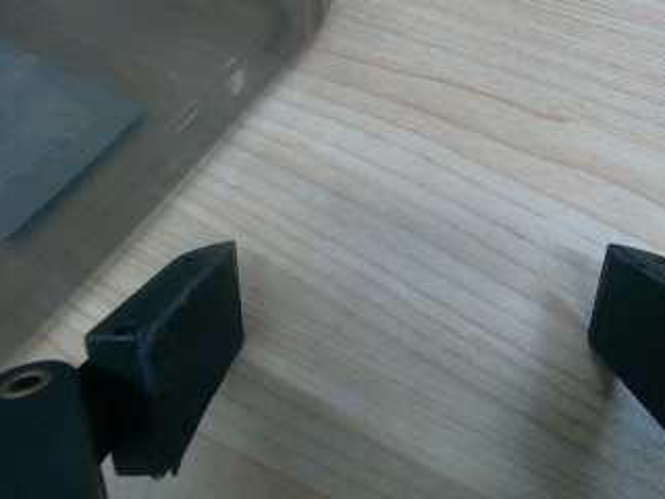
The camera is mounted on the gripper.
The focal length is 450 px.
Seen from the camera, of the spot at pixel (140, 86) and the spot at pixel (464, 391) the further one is the spot at pixel (140, 86).
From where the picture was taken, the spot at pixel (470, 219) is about 113 mm away.
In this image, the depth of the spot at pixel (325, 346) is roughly 101 mm.
